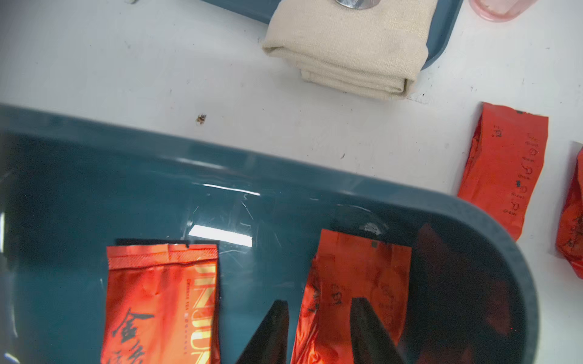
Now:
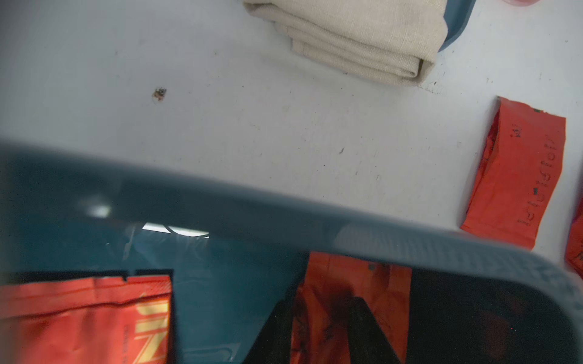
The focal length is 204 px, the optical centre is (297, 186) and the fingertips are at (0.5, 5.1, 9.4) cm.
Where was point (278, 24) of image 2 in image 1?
[289, 60]
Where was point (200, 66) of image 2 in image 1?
[231, 96]
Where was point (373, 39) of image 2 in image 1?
[363, 66]
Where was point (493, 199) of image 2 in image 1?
[478, 192]
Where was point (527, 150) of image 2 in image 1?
[509, 148]
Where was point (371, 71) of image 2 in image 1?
[365, 89]
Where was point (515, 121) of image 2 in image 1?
[496, 122]
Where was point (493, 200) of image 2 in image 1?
[478, 193]
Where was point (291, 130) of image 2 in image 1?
[302, 141]
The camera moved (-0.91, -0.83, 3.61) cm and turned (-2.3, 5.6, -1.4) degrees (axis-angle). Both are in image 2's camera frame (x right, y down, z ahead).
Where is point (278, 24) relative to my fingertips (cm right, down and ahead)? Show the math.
Same point in image 1: (289, 60)
Lens distortion: small
With the camera's turn undone = (289, 60) rotated by (2.3, -5.6, 1.4) degrees = (272, 47)
Parallax in y = 47 - 24 = 23 px
Pixels from centre = 47 - 186 = -139 px
Depth = (focal length × move down - pixels from centre × move ahead) / parallax = (204 × (-0.83) - (-139) × 3.61) / 23 = (-169.32 - (-501.79)) / 23 = 332.47 / 23 = 14.5 cm
Right of the camera ≈ -1.4 cm
Down from the camera ≈ -10.8 cm
Offset = (right, down, depth) - fingertips = (-1.4, -10.8, 14.5) - (0.5, 5.1, 9.4) = (-1.9, -15.9, 5.1) cm
Would the fingertips close on that exact spot? no
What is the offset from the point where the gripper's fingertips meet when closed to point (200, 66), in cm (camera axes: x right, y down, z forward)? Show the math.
Same point in image 1: (231, 96)
Lens distortion: small
With the camera's turn undone = (231, 96) rotated by (2.3, -5.6, 1.4) degrees = (209, 80)
Parallax in y = 80 - 66 = 14 px
Pixels from centre = 80 - 186 = -106 px
Depth = (focal length × move down - pixels from centre × move ahead) / parallax = (204 × (-0.83) - (-106) × 3.61) / 14 = (-169.32 - (-382.66)) / 14 = 213.34 / 14 = 15.2 cm
Right of the camera ≈ -7.3 cm
Down from the camera ≈ -8.3 cm
Offset = (right, down, depth) - fingertips = (-7.3, -8.3, 15.2) - (0.5, 5.1, 9.4) = (-7.8, -13.4, 5.8) cm
Would the fingertips close on that exact spot? no
